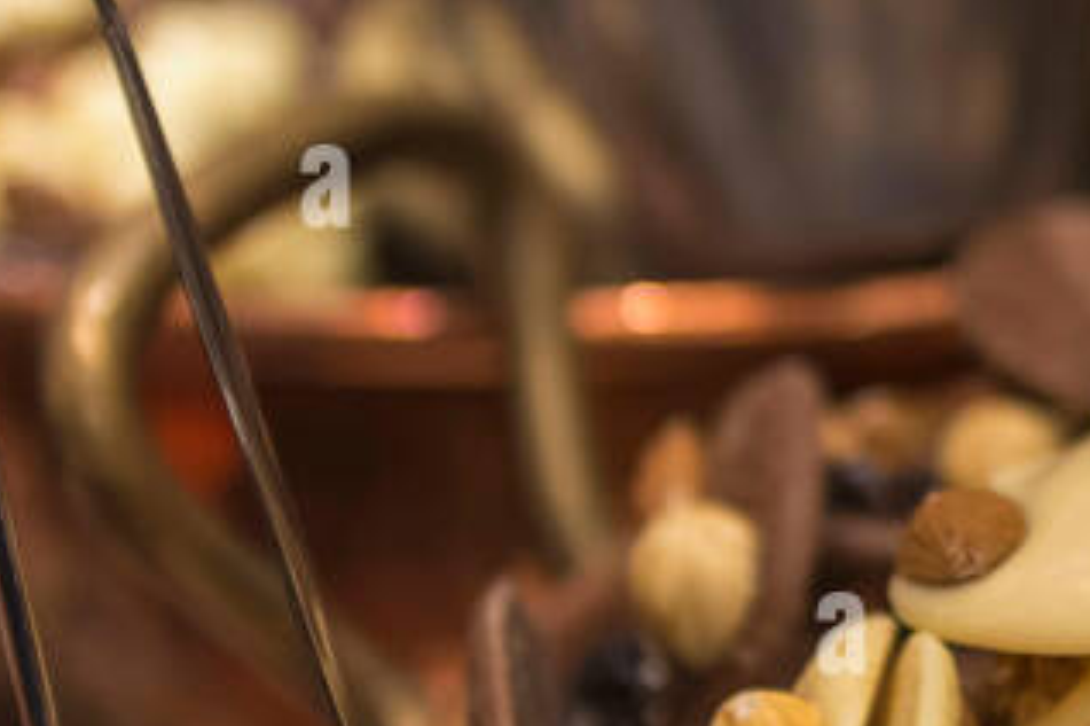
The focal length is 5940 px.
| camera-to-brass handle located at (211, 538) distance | 64.0 cm |
